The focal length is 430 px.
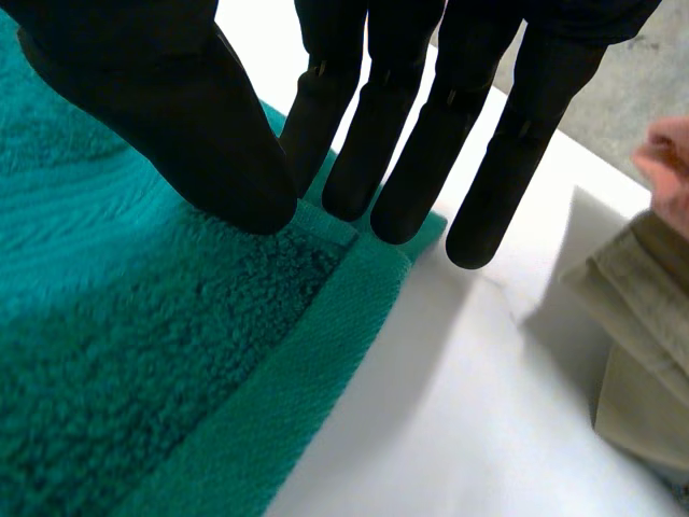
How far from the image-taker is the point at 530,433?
131mm

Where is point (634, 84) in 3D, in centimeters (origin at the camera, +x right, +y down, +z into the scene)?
(30.6, -17.8, 43.8)

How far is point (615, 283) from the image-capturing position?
0.403 ft

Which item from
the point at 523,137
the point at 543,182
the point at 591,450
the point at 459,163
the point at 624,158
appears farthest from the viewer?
the point at 624,158

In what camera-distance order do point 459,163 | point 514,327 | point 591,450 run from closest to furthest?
point 591,450
point 514,327
point 459,163

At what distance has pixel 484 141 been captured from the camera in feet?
1.055

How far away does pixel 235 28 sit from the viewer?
26.4 centimetres

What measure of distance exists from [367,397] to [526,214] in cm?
18.5

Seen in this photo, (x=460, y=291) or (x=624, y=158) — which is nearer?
(x=460, y=291)

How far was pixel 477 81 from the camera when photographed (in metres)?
0.122

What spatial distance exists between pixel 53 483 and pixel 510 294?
16.6cm

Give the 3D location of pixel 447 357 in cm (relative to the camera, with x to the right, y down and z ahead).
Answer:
(3.5, 3.4, 14.0)

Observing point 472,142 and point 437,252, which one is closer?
point 437,252

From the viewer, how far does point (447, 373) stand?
134 millimetres

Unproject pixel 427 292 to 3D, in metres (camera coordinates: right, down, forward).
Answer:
(0.033, 0.014, 0.160)

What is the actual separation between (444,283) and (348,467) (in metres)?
0.087

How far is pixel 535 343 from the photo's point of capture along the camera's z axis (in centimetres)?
16.6

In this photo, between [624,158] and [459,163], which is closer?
[459,163]

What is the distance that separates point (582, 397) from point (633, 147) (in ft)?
1.382

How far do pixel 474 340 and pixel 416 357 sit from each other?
29mm

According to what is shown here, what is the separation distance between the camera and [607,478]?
0.131 m

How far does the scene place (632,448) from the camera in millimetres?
139

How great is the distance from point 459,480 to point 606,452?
2.56 inches
